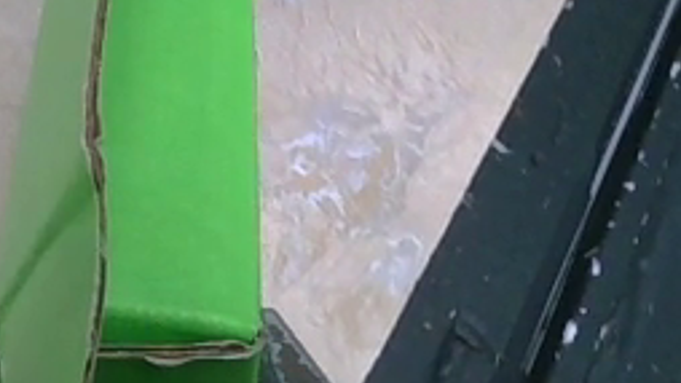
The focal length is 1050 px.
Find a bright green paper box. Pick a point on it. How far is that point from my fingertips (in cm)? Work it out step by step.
Where the fingertips would meet: at (146, 328), depth ≈ 14.8 cm
Bright green paper box: at (124, 333), depth ≈ 9.2 cm
Forward = object depth − fingertip depth = 9.2 − 14.8 = -5.6 cm
Right of the fingertips ≈ 0.1 cm
Down from the fingertips ≈ -0.9 cm
Total distance = √(forward² + right² + down²) = √((-5.6)² + 0.1² + (-0.9)²) = 5.7 cm
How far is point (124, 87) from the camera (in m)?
0.11
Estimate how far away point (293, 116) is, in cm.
27.7
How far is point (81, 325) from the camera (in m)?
0.09
